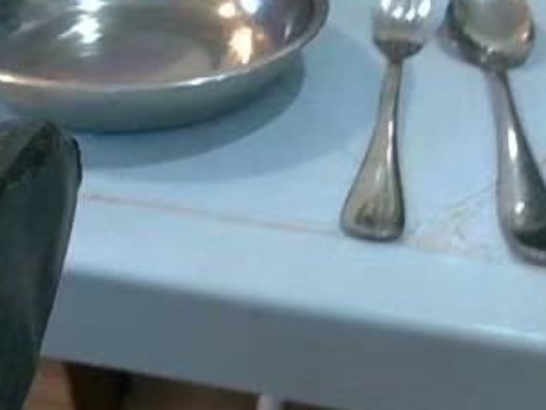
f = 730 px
In this image, the depth of the spot at (205, 87) is roughly 9.5 in.
Relative to the camera, the spot at (311, 255) sits at a depth of 8.5 in.
Of the spot at (537, 266) and the spot at (463, 78), the shallower in depth is the spot at (537, 266).
From where the picture was taken, the spot at (194, 239) is about 8.7 in away.
Along the camera's viewing axis, the spot at (454, 329) is 7.6 in out.
The distance separating the spot at (492, 22) and the spot at (205, 87) is roughly 5.8 in.
The distance between the lens and the spot at (492, 22) is 12.5 in.
